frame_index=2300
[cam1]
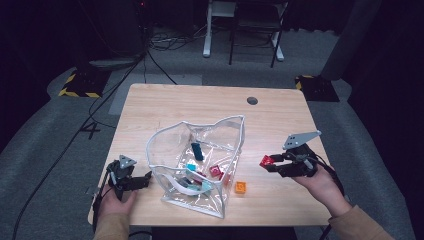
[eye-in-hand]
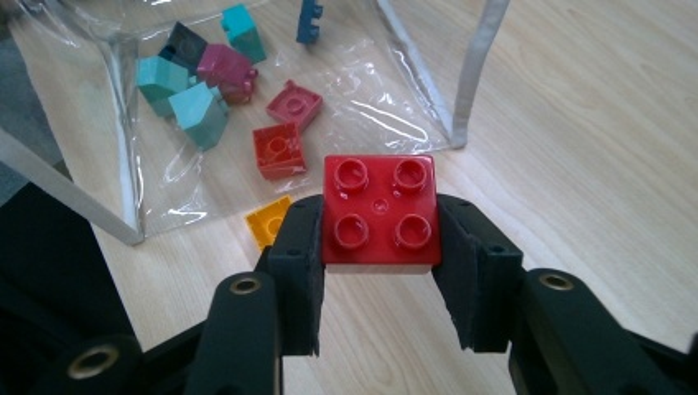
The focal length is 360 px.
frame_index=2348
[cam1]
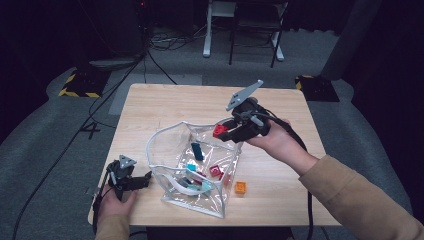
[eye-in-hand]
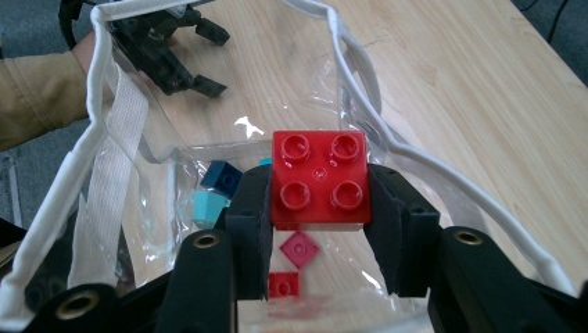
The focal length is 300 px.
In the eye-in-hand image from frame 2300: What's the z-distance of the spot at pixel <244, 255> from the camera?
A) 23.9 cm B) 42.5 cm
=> A
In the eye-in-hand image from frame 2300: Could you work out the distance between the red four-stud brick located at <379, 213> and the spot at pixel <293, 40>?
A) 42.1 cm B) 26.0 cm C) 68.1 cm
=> B
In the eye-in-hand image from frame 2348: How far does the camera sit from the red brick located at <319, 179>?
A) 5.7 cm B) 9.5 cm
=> B
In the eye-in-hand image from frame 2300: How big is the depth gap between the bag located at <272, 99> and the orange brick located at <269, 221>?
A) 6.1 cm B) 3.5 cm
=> A
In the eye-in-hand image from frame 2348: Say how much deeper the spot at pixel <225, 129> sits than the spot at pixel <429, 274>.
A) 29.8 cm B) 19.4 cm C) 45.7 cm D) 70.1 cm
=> A
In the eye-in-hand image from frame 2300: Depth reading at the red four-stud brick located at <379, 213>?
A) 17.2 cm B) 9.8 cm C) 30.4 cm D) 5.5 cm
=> B
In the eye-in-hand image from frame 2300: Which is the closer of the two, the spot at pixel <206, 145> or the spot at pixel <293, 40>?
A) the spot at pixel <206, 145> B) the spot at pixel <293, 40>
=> A
